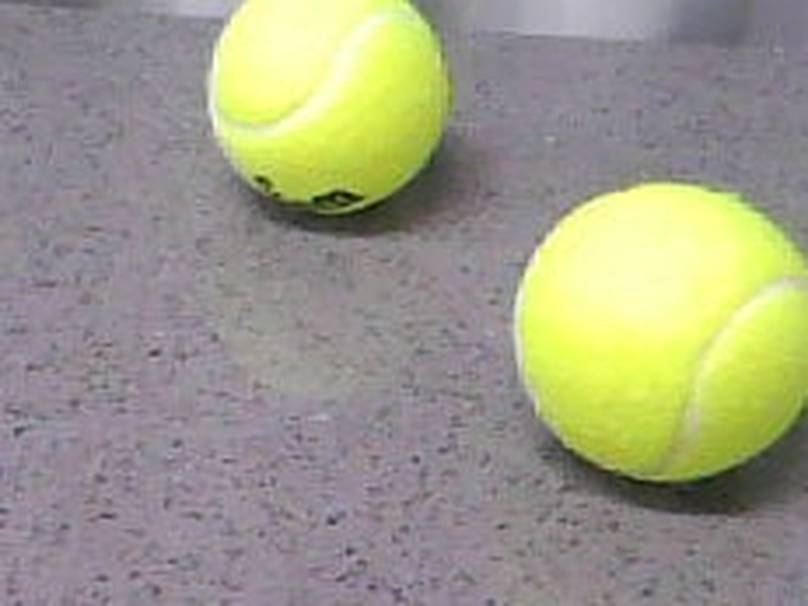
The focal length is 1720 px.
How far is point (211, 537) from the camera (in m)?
0.376
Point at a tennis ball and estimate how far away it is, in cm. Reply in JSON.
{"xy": [666, 306], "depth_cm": 36.0}
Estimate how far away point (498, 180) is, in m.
0.514
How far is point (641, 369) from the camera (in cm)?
36.1
